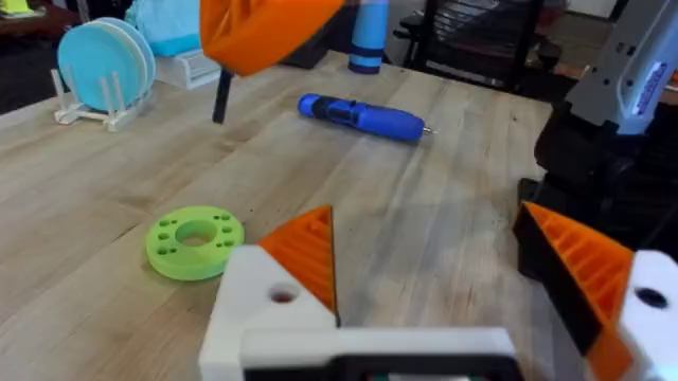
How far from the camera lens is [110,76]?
549 millimetres

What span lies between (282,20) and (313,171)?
39.8 centimetres

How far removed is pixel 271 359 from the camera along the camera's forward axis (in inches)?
4.09

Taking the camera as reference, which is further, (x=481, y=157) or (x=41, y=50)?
(x=41, y=50)

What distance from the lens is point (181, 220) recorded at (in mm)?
386

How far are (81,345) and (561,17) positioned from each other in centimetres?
221.2

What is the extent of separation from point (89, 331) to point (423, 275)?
0.977ft

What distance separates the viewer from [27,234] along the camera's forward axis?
375 millimetres

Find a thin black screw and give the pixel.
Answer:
[221,97]

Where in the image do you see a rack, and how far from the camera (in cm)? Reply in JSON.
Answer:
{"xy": [113, 120], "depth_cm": 54.1}

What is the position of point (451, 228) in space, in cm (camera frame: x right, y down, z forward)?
(13.8, 4.1, 46.2)

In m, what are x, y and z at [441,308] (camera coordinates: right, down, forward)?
(0.099, 0.107, 0.363)

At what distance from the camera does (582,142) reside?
1.271 ft

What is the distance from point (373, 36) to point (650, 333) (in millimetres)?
798

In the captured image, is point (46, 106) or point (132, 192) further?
point (46, 106)

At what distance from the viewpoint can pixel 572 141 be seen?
395mm

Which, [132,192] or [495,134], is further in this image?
[495,134]

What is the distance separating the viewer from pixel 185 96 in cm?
66.3

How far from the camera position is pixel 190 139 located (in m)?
0.554
